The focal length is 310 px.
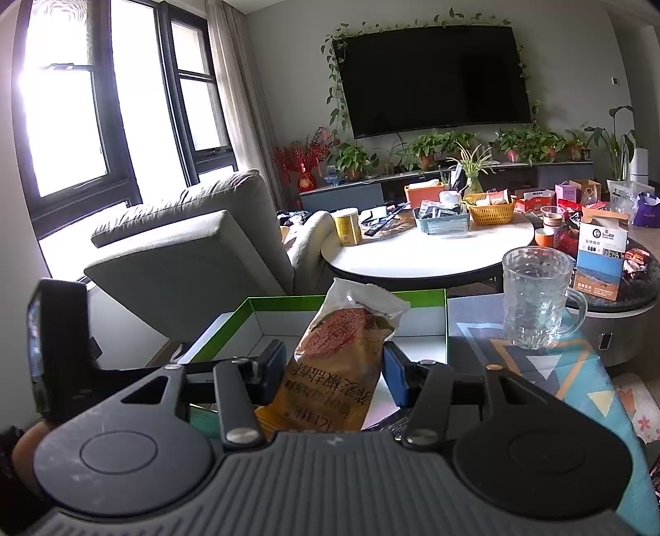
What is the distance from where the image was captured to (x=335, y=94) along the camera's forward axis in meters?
2.274

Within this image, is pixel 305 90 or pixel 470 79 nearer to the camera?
pixel 470 79

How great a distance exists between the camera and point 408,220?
1119 mm

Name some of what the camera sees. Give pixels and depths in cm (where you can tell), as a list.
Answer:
- patterned cloth (557, 371): 25.5 cm
- textured glass mug (536, 297)
- orange snack packet (341, 354): 12.4 cm

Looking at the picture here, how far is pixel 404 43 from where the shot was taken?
1944 millimetres

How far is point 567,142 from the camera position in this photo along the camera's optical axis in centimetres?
185.2

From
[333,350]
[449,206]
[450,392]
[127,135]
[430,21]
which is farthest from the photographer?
[430,21]

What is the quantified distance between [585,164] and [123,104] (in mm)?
3439

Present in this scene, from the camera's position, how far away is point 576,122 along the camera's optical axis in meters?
1.888

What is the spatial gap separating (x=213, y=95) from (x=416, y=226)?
6.816 feet

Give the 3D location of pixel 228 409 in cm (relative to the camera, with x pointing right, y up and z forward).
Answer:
(-2.5, -3.3, 6.6)

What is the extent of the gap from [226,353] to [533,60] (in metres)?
3.053

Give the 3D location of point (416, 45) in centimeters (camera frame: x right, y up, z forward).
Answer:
(68.7, 187.0, 193.3)

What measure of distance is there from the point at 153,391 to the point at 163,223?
0.717 meters

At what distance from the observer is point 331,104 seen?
2321 mm

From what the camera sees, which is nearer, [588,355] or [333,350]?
[333,350]

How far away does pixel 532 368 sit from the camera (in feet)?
0.894

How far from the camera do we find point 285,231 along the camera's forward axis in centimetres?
131.3
